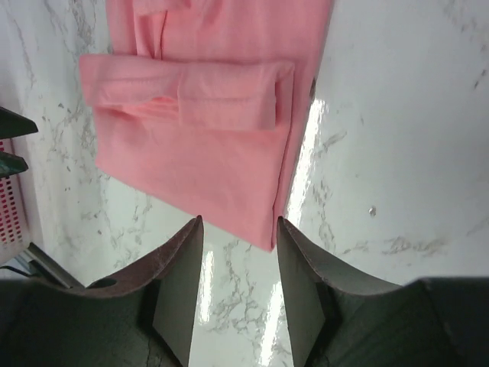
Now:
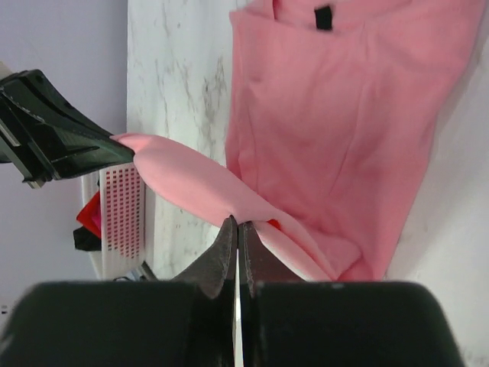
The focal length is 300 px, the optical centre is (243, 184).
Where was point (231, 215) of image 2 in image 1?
moved
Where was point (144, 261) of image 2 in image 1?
[30, 243]
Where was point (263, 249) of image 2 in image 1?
on the gripper
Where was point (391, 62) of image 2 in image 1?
out of view
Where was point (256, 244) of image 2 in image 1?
on the gripper
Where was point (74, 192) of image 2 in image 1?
out of view
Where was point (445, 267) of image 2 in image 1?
[386, 156]
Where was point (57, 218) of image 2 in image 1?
out of view
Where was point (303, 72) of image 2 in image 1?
out of view
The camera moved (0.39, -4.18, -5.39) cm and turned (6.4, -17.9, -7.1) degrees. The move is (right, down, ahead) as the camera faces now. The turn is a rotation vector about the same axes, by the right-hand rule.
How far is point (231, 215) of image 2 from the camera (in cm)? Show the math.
Same point in image 1: it moved, so can't triangulate
Depth ≈ 14.7 cm
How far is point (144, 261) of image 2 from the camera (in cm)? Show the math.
Same point in image 1: (30, 243)
Lens distortion: small
With the camera's turn undone = (30, 243) rotated by (-6.4, 17.9, 7.1) degrees = (139, 249)
Shift in y = 249 - 261 = -12 px
Pixels from centre = 249 - 184 = 65 px
Depth = (focal length × move down - pixels from centre × move ahead) / shift = (300 × (-4.18) - 65 × (-5.39)) / (-12) = (-1254 - (-350.35)) / (-12) = -903.65 / (-12) = 75.3 cm
